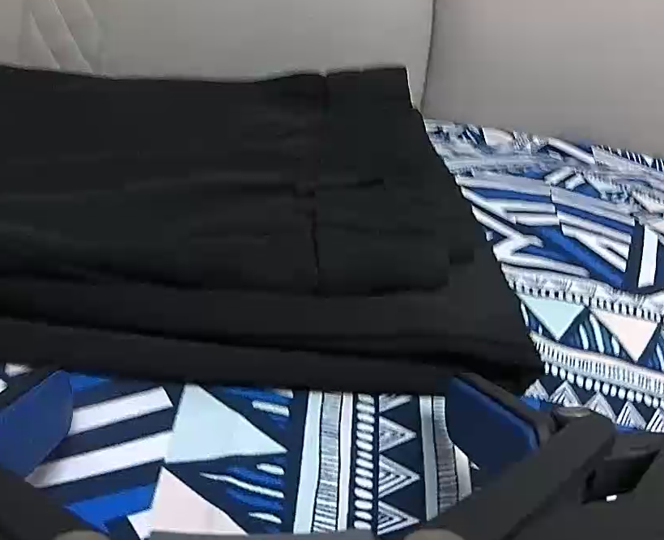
Question: Checking: how far is point [461, 440] from my camera right now?
Answer: I'd say 0.130 metres.

Question: How far from point [19, 522] is point [52, 354]?
Answer: Close to 0.118 metres.

Question: Tell me the distance between point [97, 356] and point [206, 173].
Answer: It's about 0.097 metres.

Question: Report the depth value at point [97, 356].
Answer: I'd say 0.168 metres.

Question: Let me check the distance from point [461, 440] to point [285, 38].
Answer: About 0.438 metres, straight-line.

Question: Find the depth of point [206, 173].
Answer: I'd say 0.238 metres.

